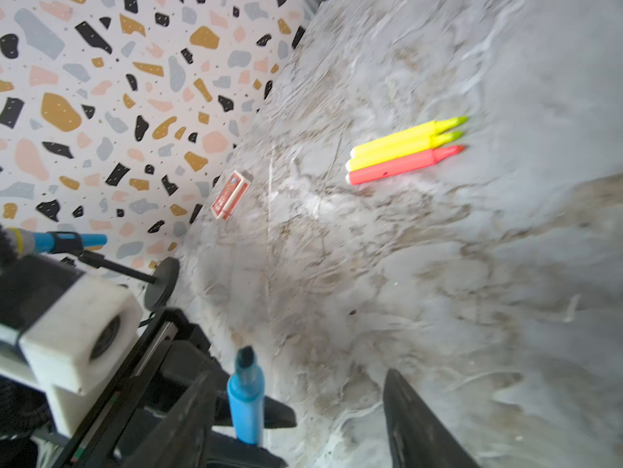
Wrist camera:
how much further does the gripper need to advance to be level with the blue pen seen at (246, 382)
0.006 m

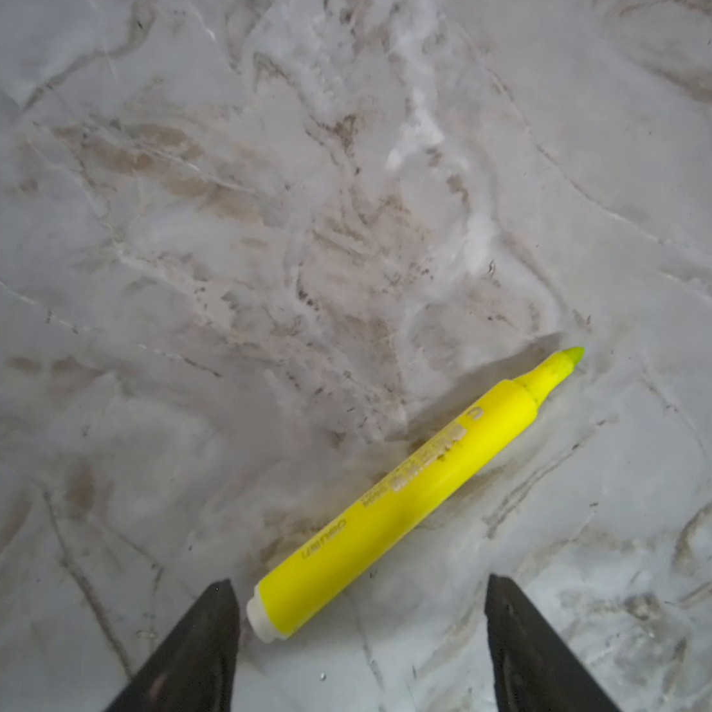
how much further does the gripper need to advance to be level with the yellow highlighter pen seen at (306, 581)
0.018 m

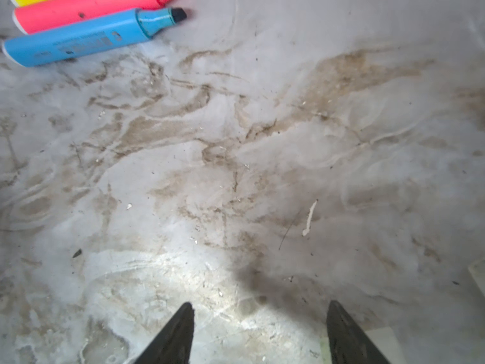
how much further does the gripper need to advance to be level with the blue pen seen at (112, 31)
0.090 m

